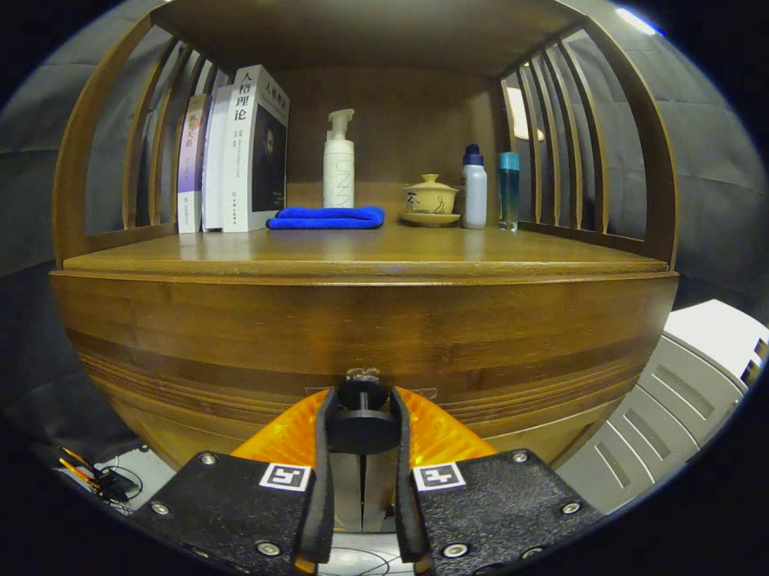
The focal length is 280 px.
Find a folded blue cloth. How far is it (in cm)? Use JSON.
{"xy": [327, 217], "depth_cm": 33.8}
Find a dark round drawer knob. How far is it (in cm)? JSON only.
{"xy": [361, 424], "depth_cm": 10.8}
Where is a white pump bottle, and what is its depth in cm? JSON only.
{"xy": [338, 160], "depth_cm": 35.8}
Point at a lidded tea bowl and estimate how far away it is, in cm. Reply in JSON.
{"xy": [431, 200], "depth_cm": 36.0}
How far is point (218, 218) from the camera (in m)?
0.323
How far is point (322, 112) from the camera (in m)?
0.423
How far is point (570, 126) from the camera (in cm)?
24.1
